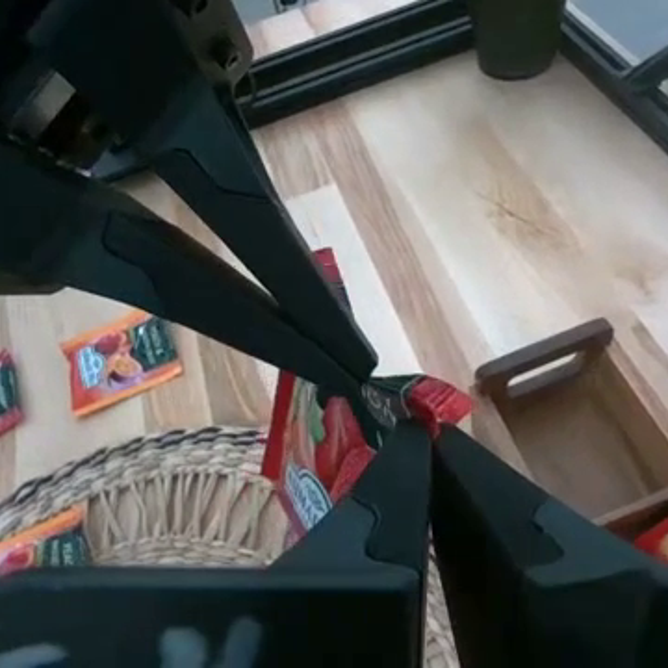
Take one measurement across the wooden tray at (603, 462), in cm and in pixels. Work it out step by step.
Physical size ≈ 9.5 cm
Edges: (533, 343), (646, 528)
Size in the image = √((646 − 533)² + (528 − 343)²) = 217 px
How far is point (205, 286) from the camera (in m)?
0.11
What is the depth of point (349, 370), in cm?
12.2
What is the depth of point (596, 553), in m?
0.06
